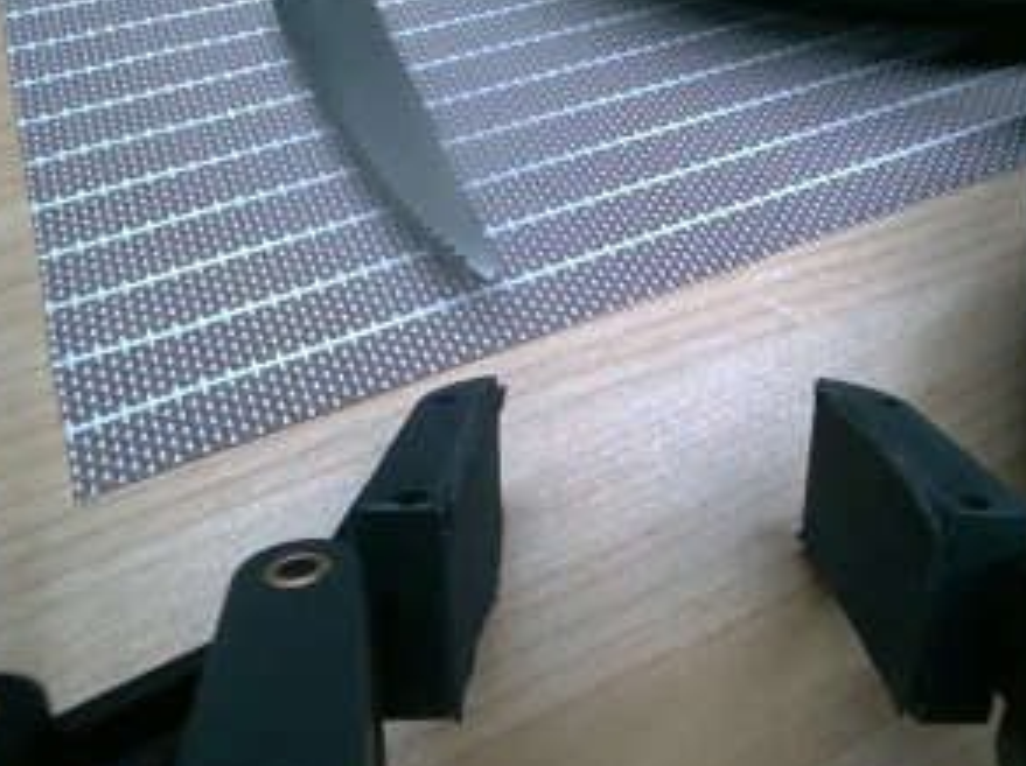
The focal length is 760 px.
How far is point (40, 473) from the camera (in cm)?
10.9
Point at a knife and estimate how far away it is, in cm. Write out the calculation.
Position in the image: (383, 124)
Edges: (348, 149), (424, 112)
Span in pixels = √((424 − 348)² + (149 − 112)²) = 85 px
Physical span ≈ 1.6 cm
Distance from the camera = focal length × physical span ÷ span in pixels = 760 × 1.6 ÷ 85 = 14.3 cm
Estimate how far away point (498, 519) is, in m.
0.106
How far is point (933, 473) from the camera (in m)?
0.072
